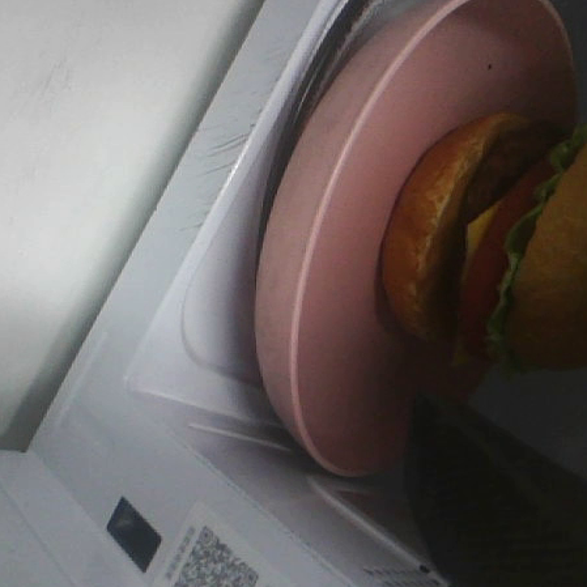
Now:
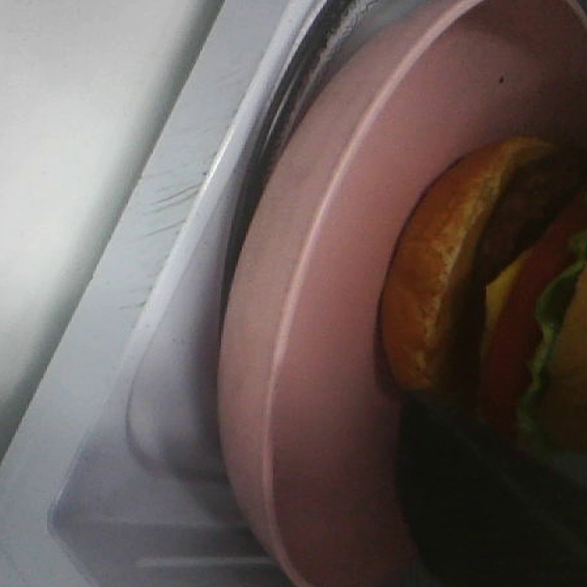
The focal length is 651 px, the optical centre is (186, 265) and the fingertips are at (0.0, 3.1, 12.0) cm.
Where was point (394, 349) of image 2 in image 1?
[391, 283]
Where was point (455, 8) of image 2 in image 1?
[452, 3]
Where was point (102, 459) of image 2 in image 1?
[162, 347]
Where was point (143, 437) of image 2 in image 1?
[193, 335]
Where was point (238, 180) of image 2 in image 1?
[276, 134]
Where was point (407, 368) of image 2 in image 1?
[401, 295]
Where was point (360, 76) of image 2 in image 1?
[375, 53]
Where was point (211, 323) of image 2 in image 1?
[247, 251]
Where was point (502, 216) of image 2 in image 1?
[483, 173]
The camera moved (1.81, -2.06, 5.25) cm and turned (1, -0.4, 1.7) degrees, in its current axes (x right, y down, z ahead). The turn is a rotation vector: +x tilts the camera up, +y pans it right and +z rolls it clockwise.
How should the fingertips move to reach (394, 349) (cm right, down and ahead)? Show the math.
Match in image 1: (391, 283)
Lens distortion: small
Corrected for the turn = (391, 283) rotated by (-1, 0.4, -1.7) degrees = (397, 288)
Shift in y = 288 - 349 = -61 px
Pixels from centre = 288 - 265 = 23 px
Depth = (focal length × move down - pixels from centre × move ahead) / shift = (651 × (-2.06) - 23 × 5.25) / (-61) = (-1341.06 - 120.75) / (-61) = -1461.81 / (-61) = 24.0 cm
Right of the camera = (x - centre x) × depth / focal length = (394 - 186) × 24.0 / 651 = 7.7 cm
Down from the camera = (y - centre y) × depth / focal length = (349 - 265) × 24.0 / 651 = 3.1 cm
Offset = (right, down, depth) - fingertips = (7.7, 3.1, 24.0) - (0.0, 3.1, 12.0) = (7.7, 0.0, 12.0) cm
Is that point where the fingertips would close? no
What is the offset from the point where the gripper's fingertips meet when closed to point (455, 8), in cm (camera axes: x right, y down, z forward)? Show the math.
Match in image 1: (452, 3)
Lens distortion: small, but the parallax is too slight for a reliable depth
Depth by eye ≈ 15.8 cm
Right of the camera = (x - centre x) × depth / focal length = (455 - 186) × 15.8 / 651 = 6.5 cm
Down from the camera = (y - centre y) × depth / focal length = (8 - 265) × 15.8 / 651 = -6.2 cm
Offset = (right, down, depth) - fingertips = (6.5, -6.2, 15.8) - (0.0, 3.1, 12.0) = (6.5, -9.3, 3.8) cm
Is that point where the fingertips would close? no
